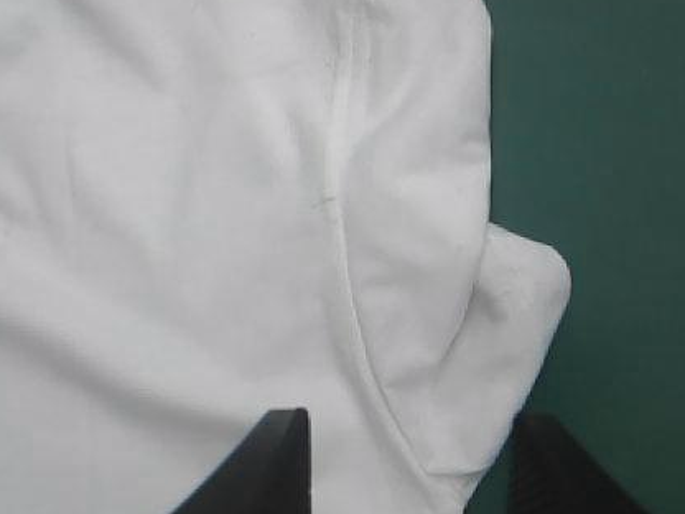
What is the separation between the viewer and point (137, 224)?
33.7 centimetres

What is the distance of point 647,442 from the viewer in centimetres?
29.9

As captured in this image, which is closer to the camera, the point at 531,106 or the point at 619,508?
the point at 619,508

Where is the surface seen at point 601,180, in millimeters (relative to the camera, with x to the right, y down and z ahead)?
(100, -30, 308)

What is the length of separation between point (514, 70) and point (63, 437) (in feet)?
0.761

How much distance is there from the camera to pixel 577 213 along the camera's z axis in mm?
309

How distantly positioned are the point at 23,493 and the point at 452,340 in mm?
182

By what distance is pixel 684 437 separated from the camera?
0.296 metres

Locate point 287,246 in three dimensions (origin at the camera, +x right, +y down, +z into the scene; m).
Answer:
(-0.022, -0.004, 0.327)

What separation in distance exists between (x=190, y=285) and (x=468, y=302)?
11.2 cm

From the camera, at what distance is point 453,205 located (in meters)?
0.317

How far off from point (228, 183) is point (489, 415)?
0.139m

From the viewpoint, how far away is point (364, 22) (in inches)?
12.94

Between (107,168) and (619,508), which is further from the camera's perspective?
(107,168)

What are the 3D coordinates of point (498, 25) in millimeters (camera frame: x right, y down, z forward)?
(62, -92, 319)

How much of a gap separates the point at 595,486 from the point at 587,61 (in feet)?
0.820

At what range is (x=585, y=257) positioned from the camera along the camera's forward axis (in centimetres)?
30.7

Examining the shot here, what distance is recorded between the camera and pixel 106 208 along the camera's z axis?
34.0cm

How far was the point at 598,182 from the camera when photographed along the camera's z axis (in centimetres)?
30.8

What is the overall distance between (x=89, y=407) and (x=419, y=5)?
0.208 metres

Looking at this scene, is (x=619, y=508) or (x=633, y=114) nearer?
(x=619, y=508)
